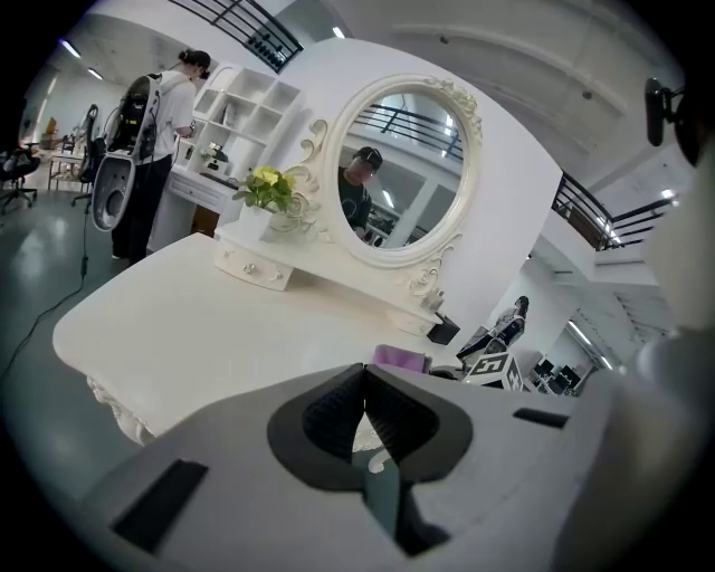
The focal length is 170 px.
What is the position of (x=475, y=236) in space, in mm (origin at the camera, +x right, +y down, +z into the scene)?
(473, -190, 602)

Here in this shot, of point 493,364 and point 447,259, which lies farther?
point 447,259

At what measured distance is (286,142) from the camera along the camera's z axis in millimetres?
1327

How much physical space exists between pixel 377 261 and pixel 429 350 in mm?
364

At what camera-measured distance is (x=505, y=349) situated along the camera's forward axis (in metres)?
1.909

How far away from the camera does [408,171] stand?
2.744 metres

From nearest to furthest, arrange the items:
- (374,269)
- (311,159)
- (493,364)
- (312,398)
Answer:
(312,398)
(493,364)
(311,159)
(374,269)

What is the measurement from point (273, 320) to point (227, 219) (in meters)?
1.452

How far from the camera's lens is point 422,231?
2.962 meters

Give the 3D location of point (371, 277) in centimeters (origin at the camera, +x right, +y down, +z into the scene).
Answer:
(3.8, -1.6, 56.9)

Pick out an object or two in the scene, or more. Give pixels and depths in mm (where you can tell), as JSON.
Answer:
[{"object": "person", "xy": [158, 146]}, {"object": "cloth", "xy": [401, 359], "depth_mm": 312}]

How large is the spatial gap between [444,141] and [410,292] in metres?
3.700

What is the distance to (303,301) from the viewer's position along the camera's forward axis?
0.405 m

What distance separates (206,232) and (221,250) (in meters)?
2.348

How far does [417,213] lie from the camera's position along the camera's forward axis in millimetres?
2908

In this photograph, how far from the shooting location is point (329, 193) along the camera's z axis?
15.91 inches

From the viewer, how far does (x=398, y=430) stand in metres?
0.072

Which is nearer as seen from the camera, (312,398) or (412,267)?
(312,398)
